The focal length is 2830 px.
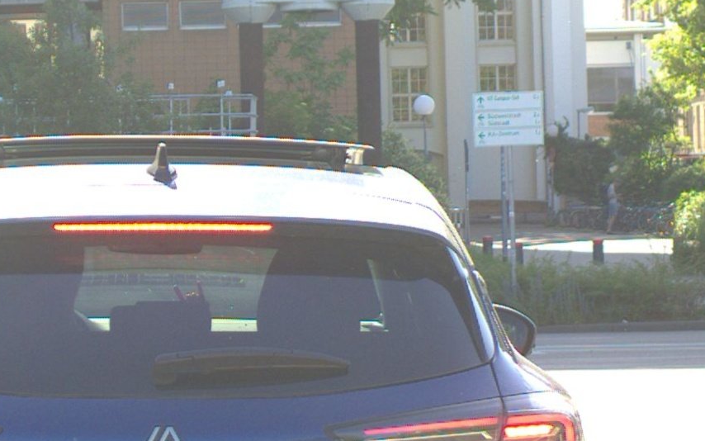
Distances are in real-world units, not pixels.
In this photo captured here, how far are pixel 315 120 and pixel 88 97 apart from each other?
2307 centimetres

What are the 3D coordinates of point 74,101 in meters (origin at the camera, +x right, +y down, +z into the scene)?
(-4.06, -1.72, 41.25)

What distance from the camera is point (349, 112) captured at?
64032 mm

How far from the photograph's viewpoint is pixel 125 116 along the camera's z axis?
1612 inches

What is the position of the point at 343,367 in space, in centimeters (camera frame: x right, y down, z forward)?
(-2, 26, 514)

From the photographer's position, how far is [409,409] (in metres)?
5.02

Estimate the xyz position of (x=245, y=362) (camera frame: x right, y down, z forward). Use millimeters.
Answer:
(-184, 241, 4848)

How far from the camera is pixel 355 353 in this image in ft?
16.2

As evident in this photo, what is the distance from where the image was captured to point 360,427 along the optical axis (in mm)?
4945

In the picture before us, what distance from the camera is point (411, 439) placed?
493cm

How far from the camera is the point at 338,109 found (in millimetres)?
67466

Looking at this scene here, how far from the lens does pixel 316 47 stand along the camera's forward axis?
67.4 meters

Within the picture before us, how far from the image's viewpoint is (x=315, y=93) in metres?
63.9
